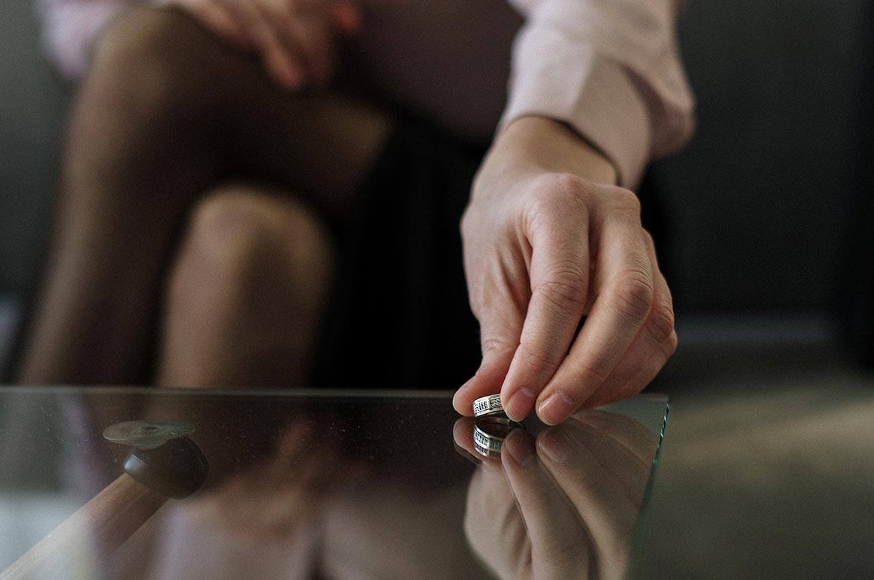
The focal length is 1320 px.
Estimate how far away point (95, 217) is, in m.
0.867
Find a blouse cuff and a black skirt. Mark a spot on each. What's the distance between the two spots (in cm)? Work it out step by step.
Blouse cuff: at (581, 97), depth: about 73.3 cm
Black skirt: at (405, 271), depth: about 89.7 cm
Gap across the image: about 14.0 cm
Depth gap = 89.7 - 73.3 = 16.4 cm
Straight-line distance = sqrt(gap across the image^2 + depth gap^2) = sqrt(14.0^2 + 16.4^2) = 21.6 cm
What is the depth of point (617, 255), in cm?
57.6
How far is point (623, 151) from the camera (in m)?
0.753
